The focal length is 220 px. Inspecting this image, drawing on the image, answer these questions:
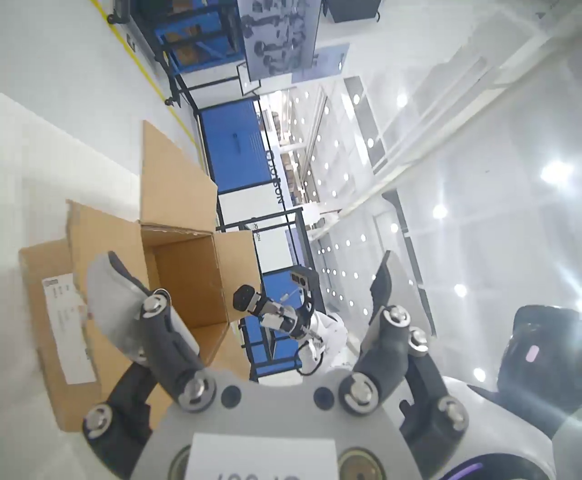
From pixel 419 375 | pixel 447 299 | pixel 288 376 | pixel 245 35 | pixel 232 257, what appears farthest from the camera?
pixel 447 299

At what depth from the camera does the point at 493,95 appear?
326.4cm

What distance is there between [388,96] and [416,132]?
1004 millimetres

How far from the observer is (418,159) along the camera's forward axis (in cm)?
458.4

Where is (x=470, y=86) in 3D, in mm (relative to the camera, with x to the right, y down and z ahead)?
(3157, -2584, 3267)

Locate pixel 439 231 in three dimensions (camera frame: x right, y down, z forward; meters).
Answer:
(3.320, -0.261, 4.359)

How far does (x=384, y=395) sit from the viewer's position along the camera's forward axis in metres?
0.060

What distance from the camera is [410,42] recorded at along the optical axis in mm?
2949

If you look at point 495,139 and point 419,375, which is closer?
point 419,375

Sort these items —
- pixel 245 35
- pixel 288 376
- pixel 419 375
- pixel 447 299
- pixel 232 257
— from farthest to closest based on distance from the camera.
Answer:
pixel 447 299 → pixel 288 376 → pixel 245 35 → pixel 232 257 → pixel 419 375

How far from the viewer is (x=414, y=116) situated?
4158 mm

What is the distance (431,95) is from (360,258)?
13.603ft

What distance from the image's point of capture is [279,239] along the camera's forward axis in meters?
3.278

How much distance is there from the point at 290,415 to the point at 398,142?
553.7 centimetres

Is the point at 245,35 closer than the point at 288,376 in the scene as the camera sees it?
Yes

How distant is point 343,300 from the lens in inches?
271.46

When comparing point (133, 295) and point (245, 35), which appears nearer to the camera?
point (133, 295)

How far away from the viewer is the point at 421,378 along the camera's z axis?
0.071 meters

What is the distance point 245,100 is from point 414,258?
4828mm

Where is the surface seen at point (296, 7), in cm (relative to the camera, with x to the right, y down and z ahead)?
(16.9, -219.5, 188.1)

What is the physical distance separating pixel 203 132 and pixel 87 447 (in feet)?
12.717

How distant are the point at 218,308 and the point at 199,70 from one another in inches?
140.27

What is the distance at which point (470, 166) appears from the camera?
12.756 feet
